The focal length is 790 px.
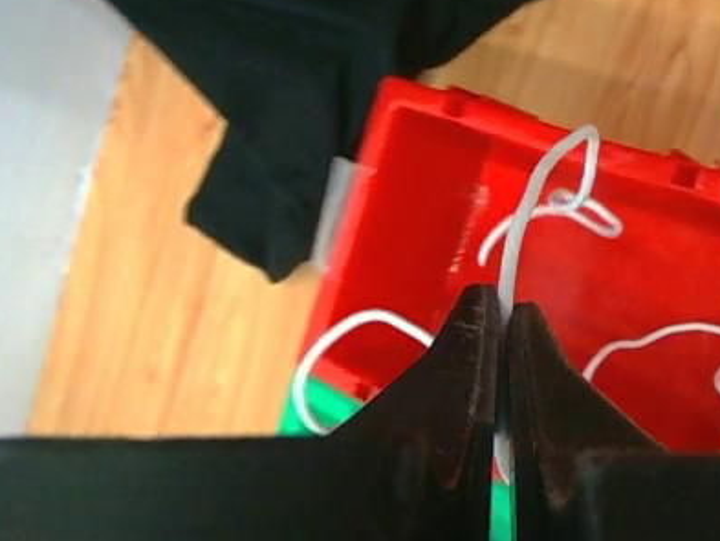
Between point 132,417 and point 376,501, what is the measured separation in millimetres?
497

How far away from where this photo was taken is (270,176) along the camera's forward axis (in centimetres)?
36.2

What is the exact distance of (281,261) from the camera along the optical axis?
38.6cm

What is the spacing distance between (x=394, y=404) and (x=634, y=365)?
0.25m

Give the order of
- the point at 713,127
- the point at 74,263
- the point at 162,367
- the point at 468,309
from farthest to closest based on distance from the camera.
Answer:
the point at 74,263 → the point at 162,367 → the point at 713,127 → the point at 468,309

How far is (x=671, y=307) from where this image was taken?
0.30 m

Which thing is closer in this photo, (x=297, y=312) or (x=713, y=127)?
(x=713, y=127)

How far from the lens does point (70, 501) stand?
1.44 inches

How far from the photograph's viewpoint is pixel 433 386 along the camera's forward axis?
0.326ft

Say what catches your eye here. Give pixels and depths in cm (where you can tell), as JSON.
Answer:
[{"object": "thin limp white cable", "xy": [521, 215]}, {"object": "red plastic bin", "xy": [671, 272], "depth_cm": 30.6}]

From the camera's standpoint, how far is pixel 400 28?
0.33 meters

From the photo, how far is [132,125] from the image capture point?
51.0 centimetres

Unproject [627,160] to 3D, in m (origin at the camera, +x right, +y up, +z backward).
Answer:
(0.085, 0.035, -0.240)

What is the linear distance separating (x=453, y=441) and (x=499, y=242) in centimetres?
27.9

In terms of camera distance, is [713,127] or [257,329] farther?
[257,329]

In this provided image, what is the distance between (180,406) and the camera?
1.589 ft

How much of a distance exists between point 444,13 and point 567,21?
56mm

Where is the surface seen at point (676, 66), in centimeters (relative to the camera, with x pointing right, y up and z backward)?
(13.0, 8.4, -30.5)
